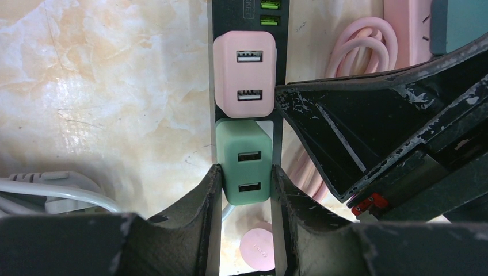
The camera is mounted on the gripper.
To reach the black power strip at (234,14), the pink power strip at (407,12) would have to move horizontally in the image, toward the left.
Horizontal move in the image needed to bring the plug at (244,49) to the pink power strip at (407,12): right.
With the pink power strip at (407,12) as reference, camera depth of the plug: closer.
